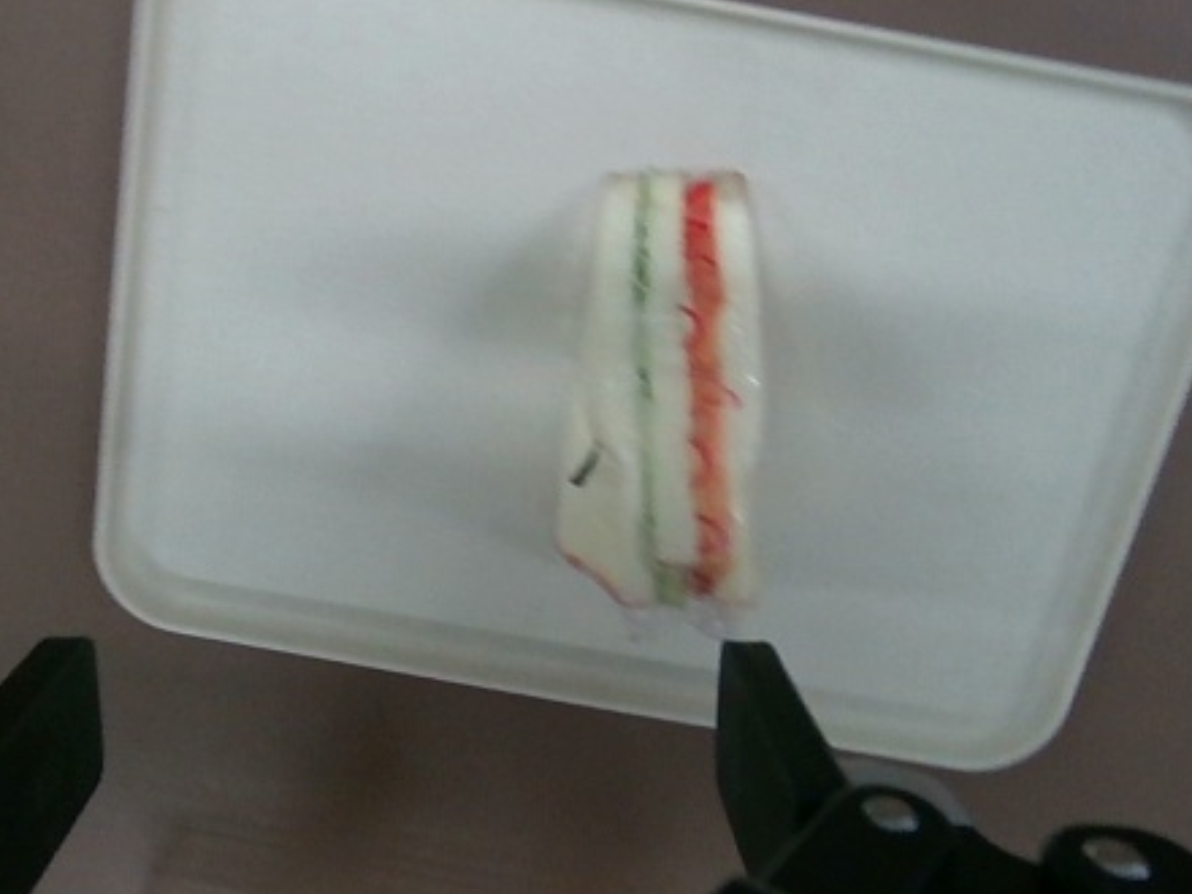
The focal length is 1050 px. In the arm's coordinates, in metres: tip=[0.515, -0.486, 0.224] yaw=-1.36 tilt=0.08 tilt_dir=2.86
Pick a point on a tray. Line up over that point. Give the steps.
Tray: pixel (375, 128)
Going straight down, the gripper lands at: (481, 317)
Gap right in the picture: about -0.036 m
Gap up in the picture: about 0.068 m
Picture right, in the arm's axes = (cos(yaw), sin(yaw)) = (cos(-1.36), sin(-1.36)) = (0.209, -0.978)
Picture up, in the arm's axes = (-sin(yaw), cos(yaw)) = (0.978, 0.209)
Move = gap right * picture right + gap up * picture up = -0.036 * (0.209, -0.978) + 0.068 * (0.978, 0.209) = (0.059, 0.049) m
New position = tip + move = (0.515, -0.486) + (0.059, 0.049) = (0.574, -0.437) m
Length of the move = sqrt(0.059^2 + 0.049^2) = 0.077 m
Lined up to begin with (within 0.02 m)? 0.077 >= 0.02, so no
